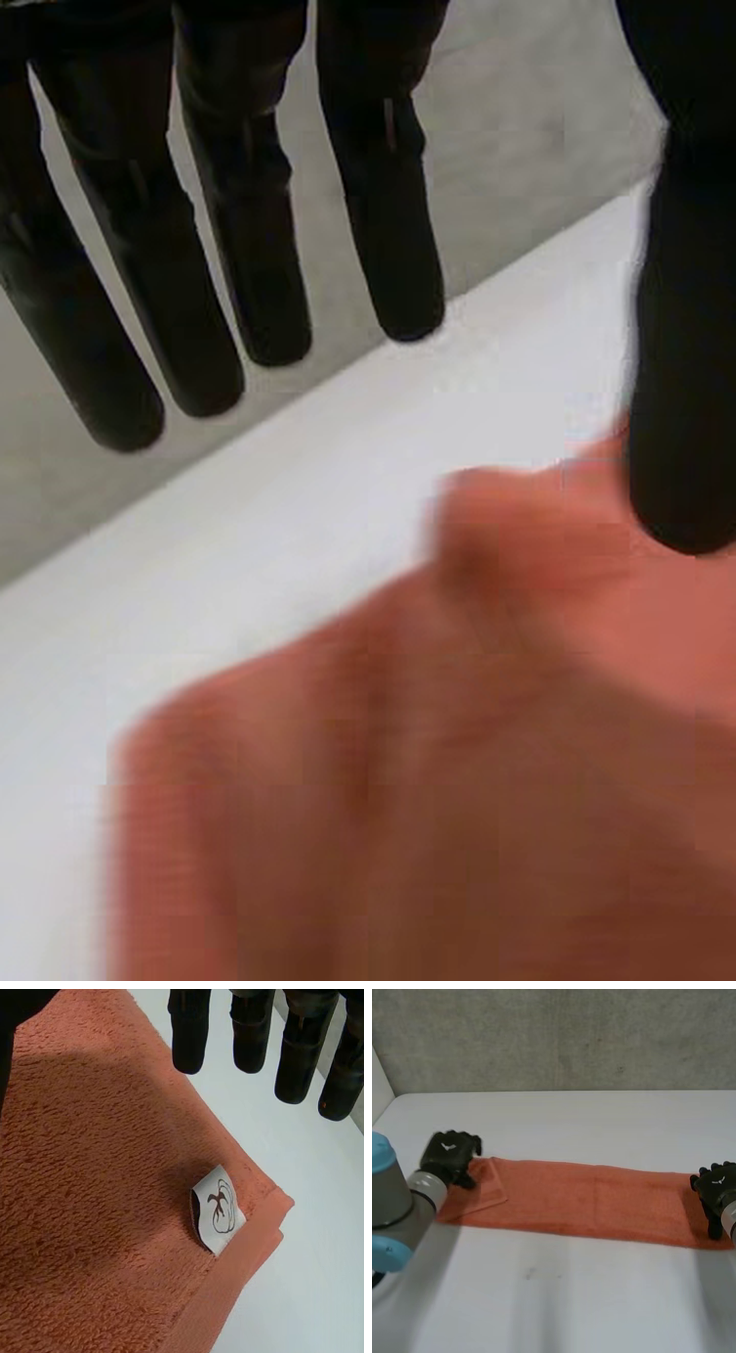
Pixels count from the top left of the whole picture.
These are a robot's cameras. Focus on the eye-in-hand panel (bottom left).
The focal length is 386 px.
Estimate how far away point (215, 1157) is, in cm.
21.7
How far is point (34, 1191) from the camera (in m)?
0.125
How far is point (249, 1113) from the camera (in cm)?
30.4
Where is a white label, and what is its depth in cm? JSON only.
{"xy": [217, 1214], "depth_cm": 18.4}
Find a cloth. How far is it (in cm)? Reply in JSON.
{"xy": [62, 1267], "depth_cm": 11.9}
